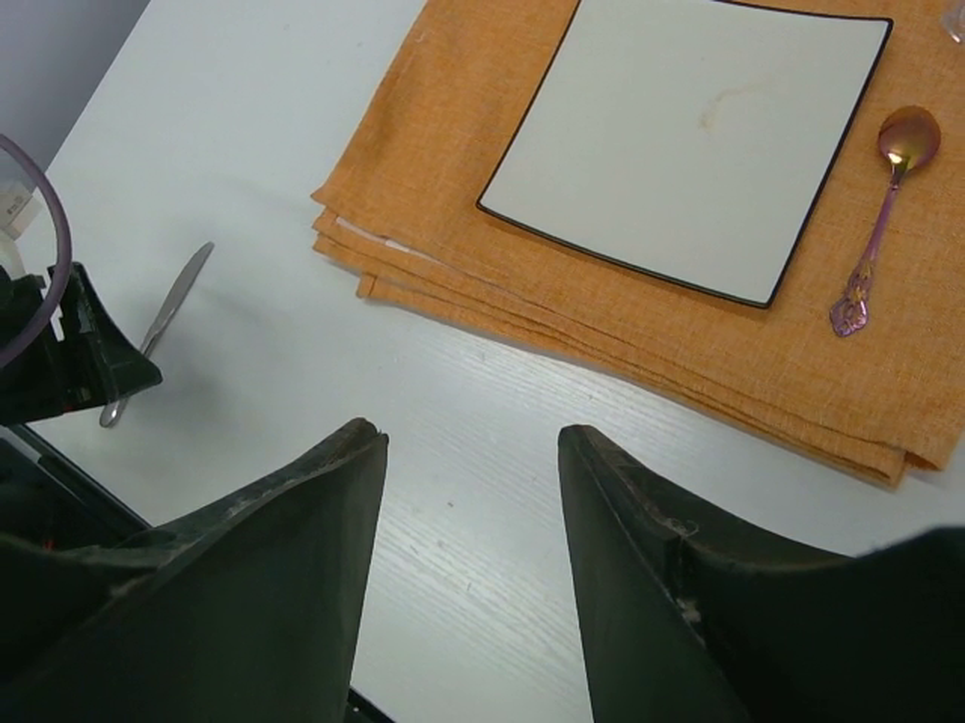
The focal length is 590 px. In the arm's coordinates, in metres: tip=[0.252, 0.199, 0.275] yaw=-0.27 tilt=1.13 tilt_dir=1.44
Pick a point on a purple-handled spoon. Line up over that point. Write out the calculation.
Purple-handled spoon: at (885, 219)
Spot straight below the gripper: (586, 474)
Error right in the image ≈ 0.197 m
Error up in the image ≈ 0.159 m
Image right, in the arm's axes = (cos(yaw), sin(yaw)) = (cos(-0.27), sin(-0.27)) = (0.964, -0.267)
Image up, in the arm's axes = (-sin(yaw), cos(yaw)) = (0.267, 0.964)
Move = error right × image right + error up × image up = 0.197 × (0.964, -0.267) + 0.159 × (0.267, 0.964) = (0.232, 0.101) m
New position = tip + move = (0.252, 0.199) + (0.232, 0.101) = (0.484, 0.300) m
Length of the move = √(0.232² + 0.101²) = 0.253 m
Lined up already (within 0.02 m)? 0.253 ≥ 0.02, so no
